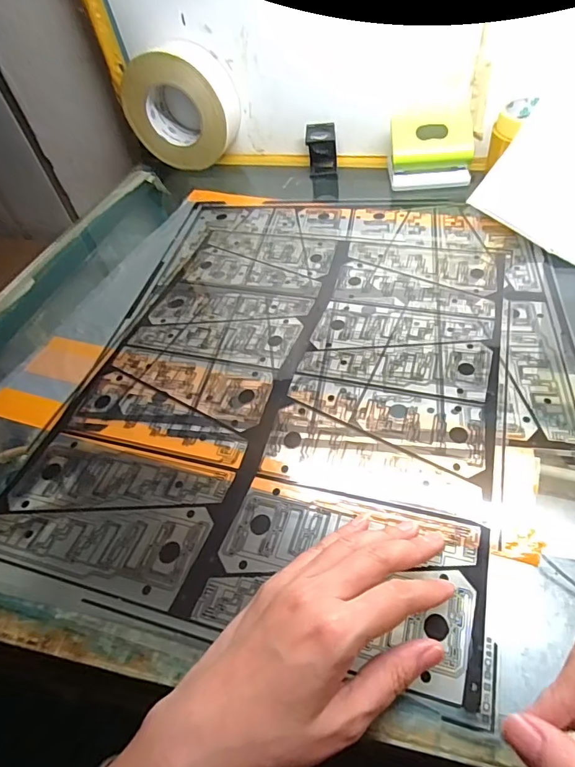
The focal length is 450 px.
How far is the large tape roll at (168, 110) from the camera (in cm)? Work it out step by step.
Edges: (181, 40), (182, 170)
Physical size ≈ 17.8 cm
Size in pixels = √((182 - 181)² + (170 - 40)²) = 130 px
Distance = focal length × physical size / size in pixels = 450 × 17.8 / 130 = 61.6 cm
